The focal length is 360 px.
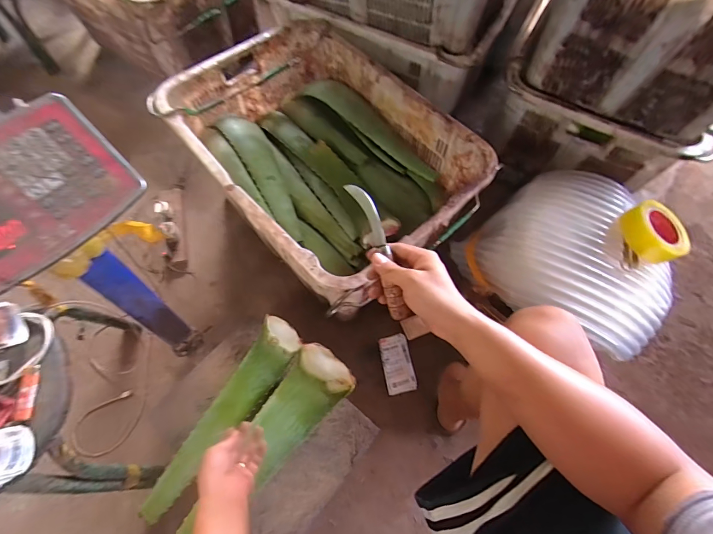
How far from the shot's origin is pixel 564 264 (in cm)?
71.2

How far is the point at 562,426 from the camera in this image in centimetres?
34.5

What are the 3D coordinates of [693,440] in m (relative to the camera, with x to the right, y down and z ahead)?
(0.854, 0.441, 0.900)

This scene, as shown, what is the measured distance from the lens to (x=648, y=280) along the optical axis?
0.705 m

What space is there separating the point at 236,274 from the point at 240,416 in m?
0.424

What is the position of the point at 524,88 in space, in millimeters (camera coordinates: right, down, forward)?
(399, -426, 846)

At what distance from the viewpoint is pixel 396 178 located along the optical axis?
866mm

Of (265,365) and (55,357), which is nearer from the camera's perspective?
(55,357)

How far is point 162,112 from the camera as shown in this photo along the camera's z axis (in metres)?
0.798

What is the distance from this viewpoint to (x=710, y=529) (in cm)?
26.6

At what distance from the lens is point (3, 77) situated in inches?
55.55

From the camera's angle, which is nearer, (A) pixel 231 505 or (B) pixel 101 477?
(A) pixel 231 505

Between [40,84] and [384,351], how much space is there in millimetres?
1694

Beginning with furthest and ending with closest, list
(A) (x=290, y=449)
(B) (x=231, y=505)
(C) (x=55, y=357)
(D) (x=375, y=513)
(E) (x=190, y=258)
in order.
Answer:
(E) (x=190, y=258)
(D) (x=375, y=513)
(A) (x=290, y=449)
(C) (x=55, y=357)
(B) (x=231, y=505)

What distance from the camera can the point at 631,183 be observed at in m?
0.920

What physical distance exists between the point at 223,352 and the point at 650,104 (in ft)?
3.536

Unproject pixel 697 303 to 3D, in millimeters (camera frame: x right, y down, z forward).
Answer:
(1060, 113, 1104)

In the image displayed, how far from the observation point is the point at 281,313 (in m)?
0.966

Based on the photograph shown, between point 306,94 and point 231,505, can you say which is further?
point 306,94

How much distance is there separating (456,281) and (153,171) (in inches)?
39.97

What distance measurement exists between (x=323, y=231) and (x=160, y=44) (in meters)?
0.842

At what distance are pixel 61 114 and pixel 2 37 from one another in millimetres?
1794

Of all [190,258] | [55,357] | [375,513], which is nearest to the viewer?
[55,357]
